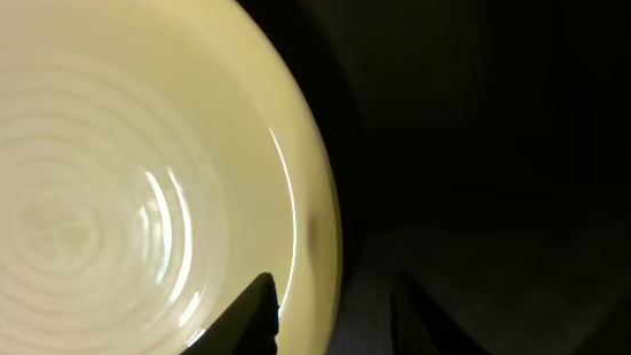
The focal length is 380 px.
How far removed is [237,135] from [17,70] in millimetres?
70

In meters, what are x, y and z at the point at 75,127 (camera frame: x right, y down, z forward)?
(-0.074, -0.016, 0.117)

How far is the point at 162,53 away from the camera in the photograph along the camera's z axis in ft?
0.365

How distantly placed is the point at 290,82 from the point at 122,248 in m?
0.076

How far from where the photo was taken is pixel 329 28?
0.366ft

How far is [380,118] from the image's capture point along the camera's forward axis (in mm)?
116

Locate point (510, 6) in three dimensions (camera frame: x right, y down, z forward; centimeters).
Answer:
(5.8, -5.1, 10.8)

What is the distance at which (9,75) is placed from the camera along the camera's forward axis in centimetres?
11.6

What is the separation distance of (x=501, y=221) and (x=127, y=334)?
0.428 ft

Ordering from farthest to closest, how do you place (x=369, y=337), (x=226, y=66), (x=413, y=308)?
(x=369, y=337) > (x=226, y=66) > (x=413, y=308)

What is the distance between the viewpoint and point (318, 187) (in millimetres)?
116

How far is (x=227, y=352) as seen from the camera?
5.9cm

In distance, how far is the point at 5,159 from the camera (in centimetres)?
12.1

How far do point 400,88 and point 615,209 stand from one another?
0.081 metres

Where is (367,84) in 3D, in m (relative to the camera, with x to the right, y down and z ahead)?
(0.016, -0.029, 0.114)

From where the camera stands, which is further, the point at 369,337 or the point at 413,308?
the point at 369,337

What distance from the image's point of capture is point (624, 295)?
0.124 m

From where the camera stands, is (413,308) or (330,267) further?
(330,267)

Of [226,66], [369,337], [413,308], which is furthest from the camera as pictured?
[369,337]

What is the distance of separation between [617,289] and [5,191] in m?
0.205

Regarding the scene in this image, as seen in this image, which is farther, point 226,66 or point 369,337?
point 369,337

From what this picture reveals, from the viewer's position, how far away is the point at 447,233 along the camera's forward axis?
0.123 m

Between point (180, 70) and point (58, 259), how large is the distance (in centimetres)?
7.5
